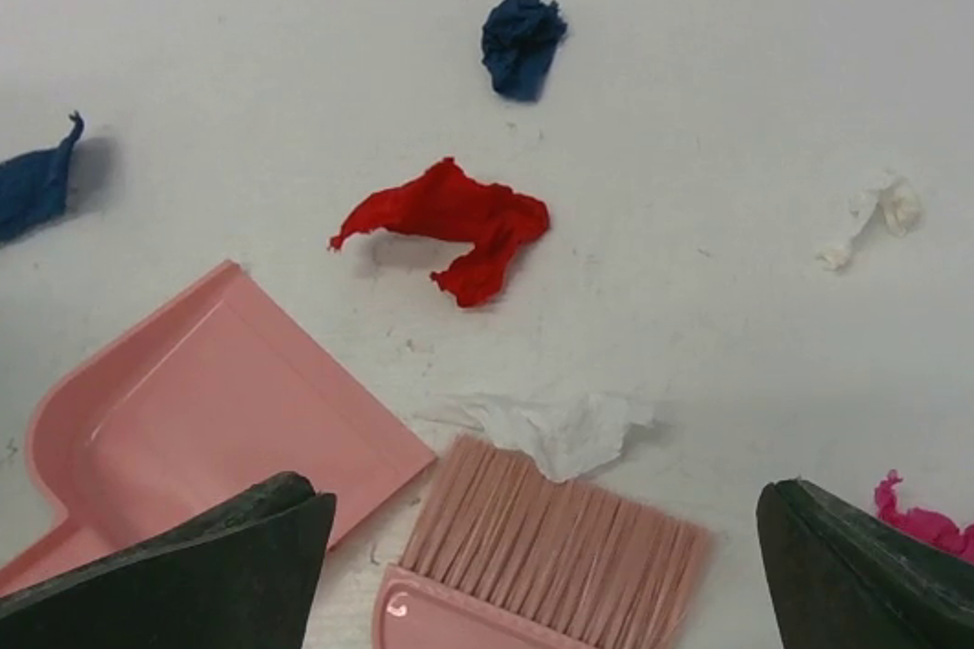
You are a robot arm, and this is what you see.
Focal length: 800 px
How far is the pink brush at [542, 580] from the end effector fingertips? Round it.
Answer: ~19 cm.
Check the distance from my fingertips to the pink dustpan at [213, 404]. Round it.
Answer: ~26 cm.
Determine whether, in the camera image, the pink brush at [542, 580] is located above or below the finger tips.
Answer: Below.
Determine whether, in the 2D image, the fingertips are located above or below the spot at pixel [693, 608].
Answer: Above.
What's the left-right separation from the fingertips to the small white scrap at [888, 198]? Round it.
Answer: Right: 16 cm.
